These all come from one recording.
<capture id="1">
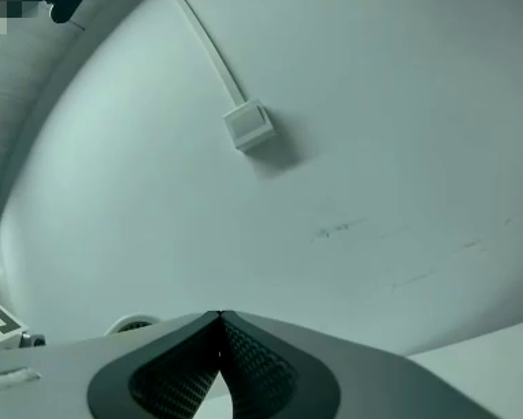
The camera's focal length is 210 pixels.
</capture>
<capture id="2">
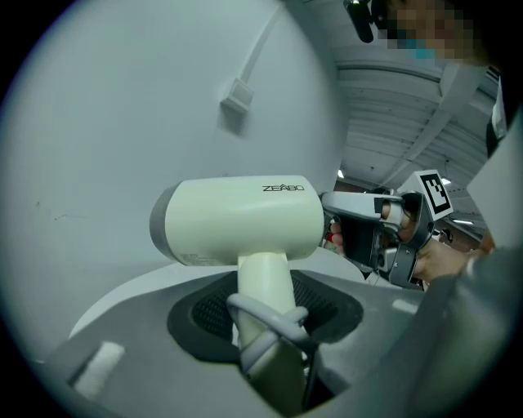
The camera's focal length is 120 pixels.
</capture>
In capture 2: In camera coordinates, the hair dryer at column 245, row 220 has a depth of 8.1 cm.
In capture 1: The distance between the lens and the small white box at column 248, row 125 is 39.1 cm.
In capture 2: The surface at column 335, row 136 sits 112.3 cm from the camera.
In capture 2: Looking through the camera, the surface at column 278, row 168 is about 60.5 cm away.
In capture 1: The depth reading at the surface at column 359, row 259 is 37.8 cm.
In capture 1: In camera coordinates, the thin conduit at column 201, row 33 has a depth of 46.9 cm.
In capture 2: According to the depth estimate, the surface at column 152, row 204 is 25.8 cm from the camera.
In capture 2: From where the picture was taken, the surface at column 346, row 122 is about 134.0 cm away.
